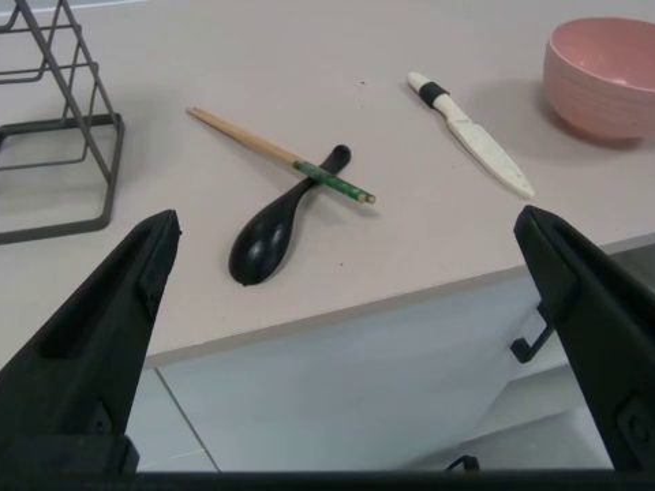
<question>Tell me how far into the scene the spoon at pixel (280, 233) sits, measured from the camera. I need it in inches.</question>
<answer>That's 12.2 in.</answer>
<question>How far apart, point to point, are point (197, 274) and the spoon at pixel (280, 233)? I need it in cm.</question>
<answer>My estimate is 6.6 cm.</answer>
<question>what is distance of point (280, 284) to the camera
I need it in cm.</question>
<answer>I'd say 30.7 cm.</answer>
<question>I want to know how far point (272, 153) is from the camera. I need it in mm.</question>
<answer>Around 387 mm.</answer>
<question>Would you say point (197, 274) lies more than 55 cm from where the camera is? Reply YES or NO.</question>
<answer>NO</answer>
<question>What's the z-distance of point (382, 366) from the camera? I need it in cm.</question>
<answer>Estimated at 40.9 cm.</answer>
